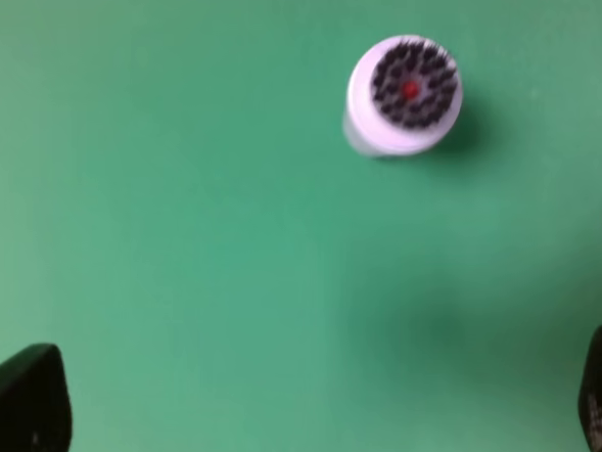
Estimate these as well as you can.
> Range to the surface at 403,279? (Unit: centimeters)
34.4 centimeters.
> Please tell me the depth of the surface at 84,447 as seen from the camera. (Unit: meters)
0.096 meters.
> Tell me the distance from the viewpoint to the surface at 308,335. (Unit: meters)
0.349 meters.
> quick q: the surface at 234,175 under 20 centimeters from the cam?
Nope.
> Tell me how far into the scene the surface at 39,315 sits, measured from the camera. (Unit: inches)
13.8 inches.
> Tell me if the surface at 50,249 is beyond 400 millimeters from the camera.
Nope.
